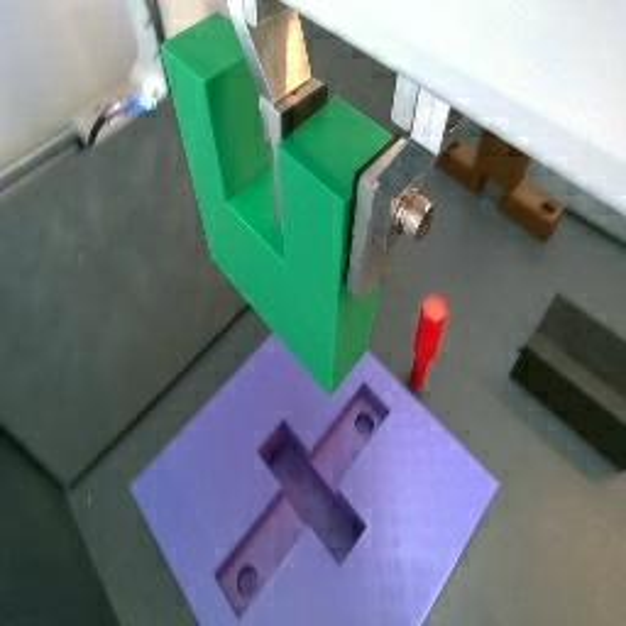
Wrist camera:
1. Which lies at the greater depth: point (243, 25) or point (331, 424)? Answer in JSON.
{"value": "point (331, 424)"}
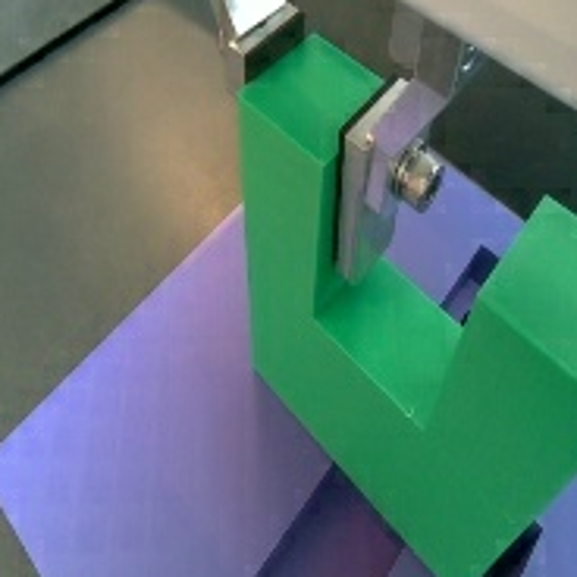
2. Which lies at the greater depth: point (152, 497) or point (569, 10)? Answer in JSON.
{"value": "point (152, 497)"}
